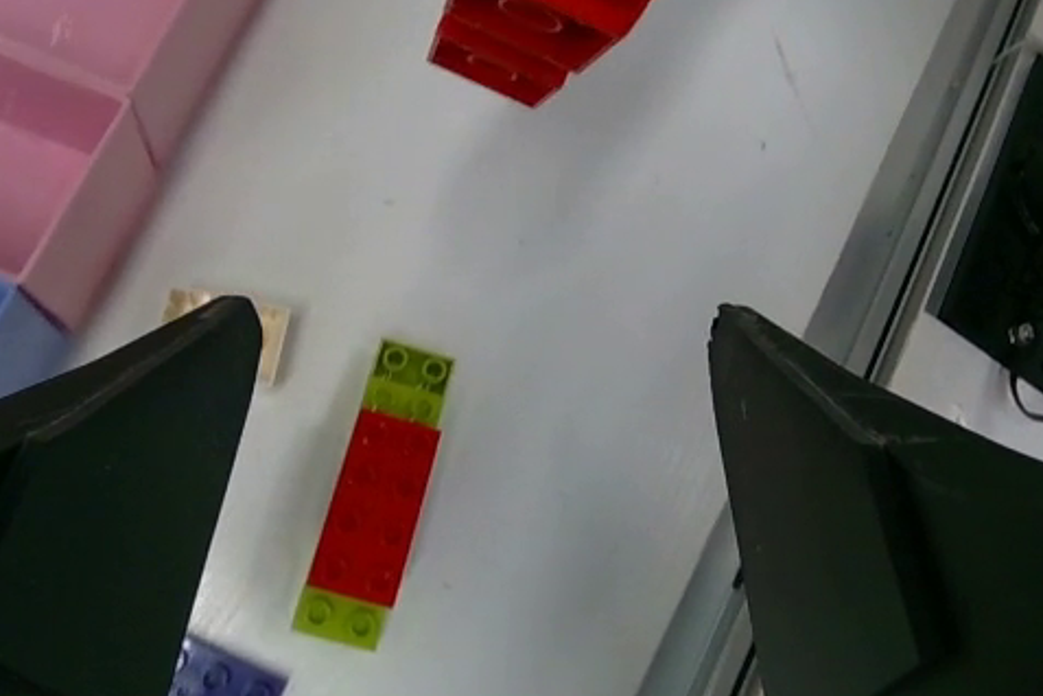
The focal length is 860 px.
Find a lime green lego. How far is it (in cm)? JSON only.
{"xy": [344, 620], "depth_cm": 30.2}
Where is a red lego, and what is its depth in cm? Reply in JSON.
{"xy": [372, 515], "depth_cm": 30.1}
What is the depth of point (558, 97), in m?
0.420
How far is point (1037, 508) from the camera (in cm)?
6.3
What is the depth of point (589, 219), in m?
0.401
